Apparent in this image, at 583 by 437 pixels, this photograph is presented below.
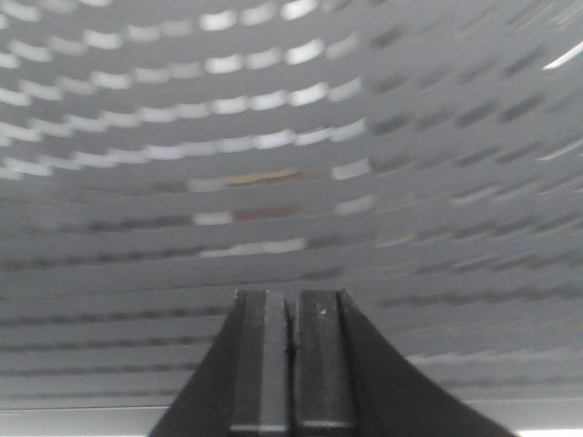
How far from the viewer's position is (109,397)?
0.249 metres

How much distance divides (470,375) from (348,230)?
0.345ft

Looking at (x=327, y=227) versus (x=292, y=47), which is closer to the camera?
(x=292, y=47)

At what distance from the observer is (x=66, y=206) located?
0.209m

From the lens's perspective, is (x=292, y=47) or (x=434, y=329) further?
(x=434, y=329)

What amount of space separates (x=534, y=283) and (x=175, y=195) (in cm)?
16.2

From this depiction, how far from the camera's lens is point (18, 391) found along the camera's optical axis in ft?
0.854

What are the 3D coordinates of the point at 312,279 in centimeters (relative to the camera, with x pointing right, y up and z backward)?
(1.0, -3.5, -20.7)

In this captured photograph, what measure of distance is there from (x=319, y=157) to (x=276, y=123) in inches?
0.93

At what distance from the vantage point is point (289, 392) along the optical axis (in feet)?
0.238

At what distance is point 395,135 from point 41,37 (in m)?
0.151

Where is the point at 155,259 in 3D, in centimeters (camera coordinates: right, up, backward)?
(-6.6, -2.7, -22.1)

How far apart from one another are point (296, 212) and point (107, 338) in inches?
5.08

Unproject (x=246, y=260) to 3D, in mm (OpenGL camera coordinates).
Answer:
(-21, -27, -209)

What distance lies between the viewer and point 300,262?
0.671ft

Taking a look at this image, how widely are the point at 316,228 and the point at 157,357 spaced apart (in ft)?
0.362

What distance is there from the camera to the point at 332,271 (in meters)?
0.211

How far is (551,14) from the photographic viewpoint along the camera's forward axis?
0.481ft

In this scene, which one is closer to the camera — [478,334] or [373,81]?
[373,81]

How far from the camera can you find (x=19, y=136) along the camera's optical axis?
203mm

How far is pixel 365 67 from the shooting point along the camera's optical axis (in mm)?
163
